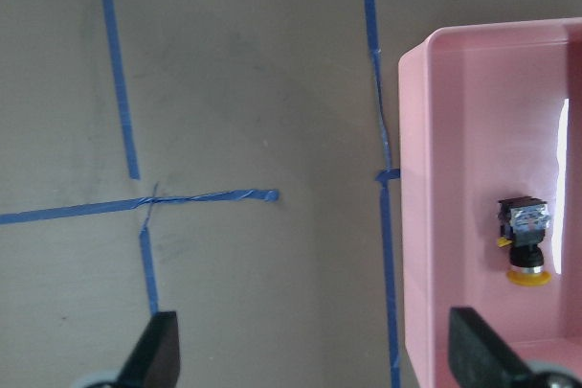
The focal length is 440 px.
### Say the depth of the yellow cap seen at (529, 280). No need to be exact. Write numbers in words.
Forty-one centimetres

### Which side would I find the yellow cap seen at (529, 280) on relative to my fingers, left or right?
Right

